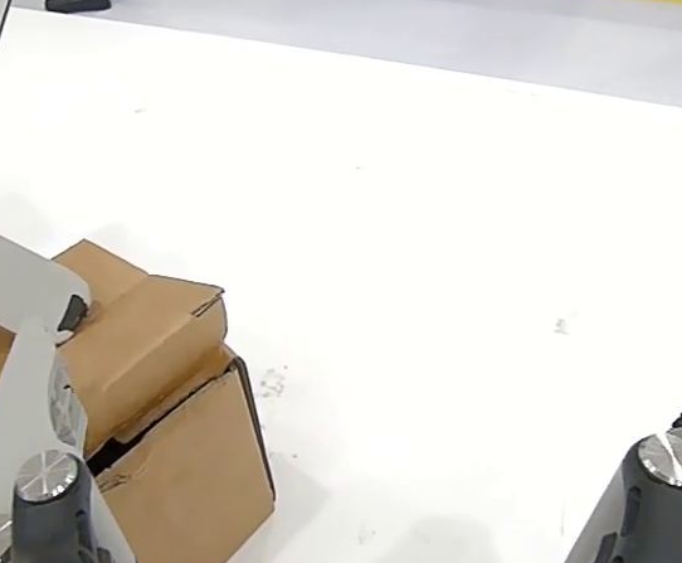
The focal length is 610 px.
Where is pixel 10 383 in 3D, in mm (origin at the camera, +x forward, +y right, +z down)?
(106, -58, 18)

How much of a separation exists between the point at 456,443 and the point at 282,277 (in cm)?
12.3

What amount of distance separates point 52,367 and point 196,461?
7.4 cm

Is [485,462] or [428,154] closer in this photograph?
[485,462]

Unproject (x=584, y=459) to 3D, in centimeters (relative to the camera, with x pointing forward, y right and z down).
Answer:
(22.1, 8.8, 6.8)

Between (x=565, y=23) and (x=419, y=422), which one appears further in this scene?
(x=565, y=23)

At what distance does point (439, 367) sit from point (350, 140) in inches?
7.49

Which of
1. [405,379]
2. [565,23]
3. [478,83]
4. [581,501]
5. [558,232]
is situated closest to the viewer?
[581,501]

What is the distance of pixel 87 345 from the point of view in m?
0.158

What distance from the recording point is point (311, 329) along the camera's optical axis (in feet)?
0.915

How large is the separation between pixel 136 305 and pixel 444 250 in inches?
7.17

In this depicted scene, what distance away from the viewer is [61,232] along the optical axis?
1.124 feet

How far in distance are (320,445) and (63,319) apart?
0.362 ft

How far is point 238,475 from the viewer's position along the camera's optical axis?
0.192 meters

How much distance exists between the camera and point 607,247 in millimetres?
305

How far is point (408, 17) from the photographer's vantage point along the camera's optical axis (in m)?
2.367

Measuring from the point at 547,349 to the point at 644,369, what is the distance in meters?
0.041

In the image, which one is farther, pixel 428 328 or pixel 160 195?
pixel 160 195

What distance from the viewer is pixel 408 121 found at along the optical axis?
40.9 centimetres

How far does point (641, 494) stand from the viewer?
0.240ft

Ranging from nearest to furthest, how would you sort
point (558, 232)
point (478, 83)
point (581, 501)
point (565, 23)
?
point (581, 501), point (558, 232), point (478, 83), point (565, 23)

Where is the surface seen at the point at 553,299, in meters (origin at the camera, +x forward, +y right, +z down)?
(0.282, 0.095, 0.010)

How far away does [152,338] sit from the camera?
0.510 feet
